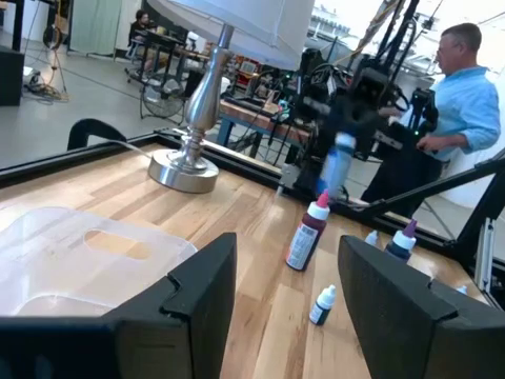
In the gripper's forward direction, the gap from the tips to the blue bottle @ (339, 158) measures 0.385 m.
I need to move sideways to line up with the blue bottle @ (339, 158), and the move is 0.098 m to the right.
Right now, the pink-topped bottle @ (314, 222) is 0.359 m from the gripper tips.
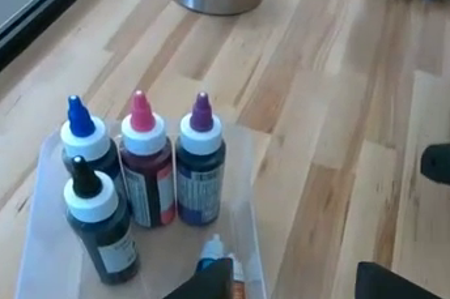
In the gripper's forward direction, the gap from the tips to the tiny dark-topped food coloring bottle @ (97, 213) measures 0.130 m.
I need to move sideways to line up with the tiny dark-topped food coloring bottle @ (97, 213), and the move is 0.106 m to the left.
Right now, the small food coloring bottle @ (202, 148) is 0.186 m from the gripper tips.
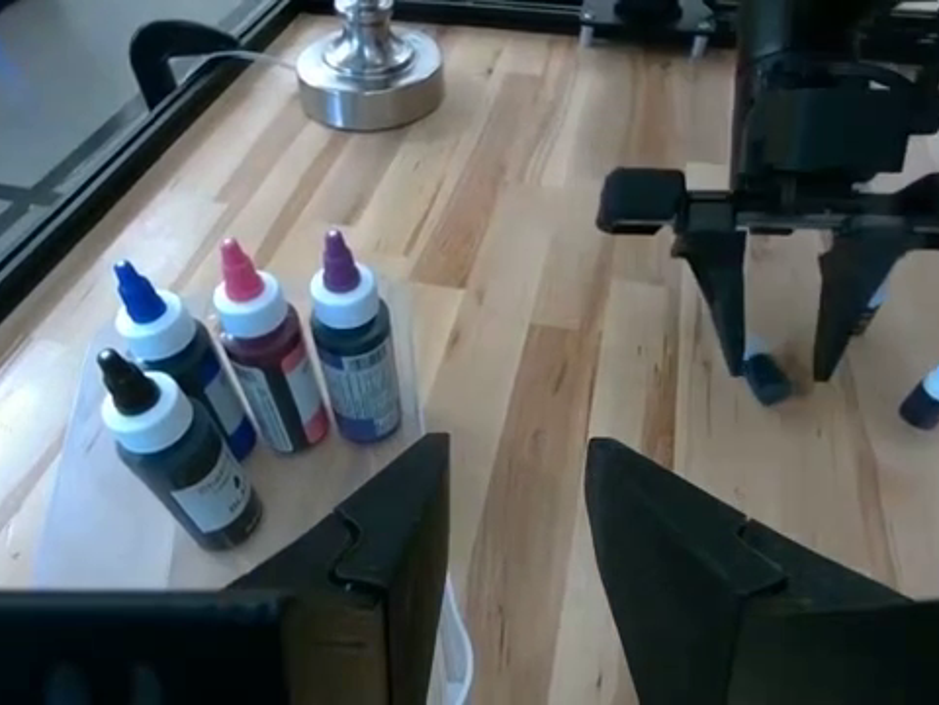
In the gripper's forward direction, the gap from the tips to the tiny dark-topped food coloring bottle @ (169, 447) measures 0.113 m.
I need to move sideways to line up with the blue-topped bottle @ (165, 335), and the move is 0.135 m to the left.
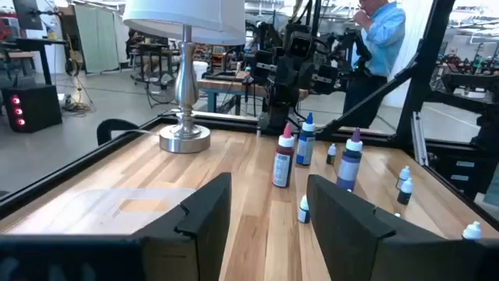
In the gripper's forward direction, the gap from the tips to the blue bottle @ (352, 153) measures 0.324 m.
I need to move sideways to line up with the blue bottle @ (352, 153), and the move is 0.171 m to the right.
